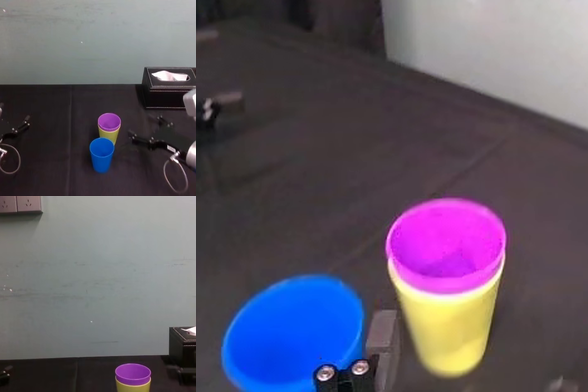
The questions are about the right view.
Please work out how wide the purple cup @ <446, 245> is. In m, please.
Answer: 0.063 meters
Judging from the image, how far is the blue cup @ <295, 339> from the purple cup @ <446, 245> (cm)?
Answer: 10.0 centimeters
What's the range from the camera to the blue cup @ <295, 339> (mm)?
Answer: 274 millimeters
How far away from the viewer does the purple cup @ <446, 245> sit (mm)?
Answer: 301 millimeters
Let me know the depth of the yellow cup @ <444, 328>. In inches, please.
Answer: 10.4 inches
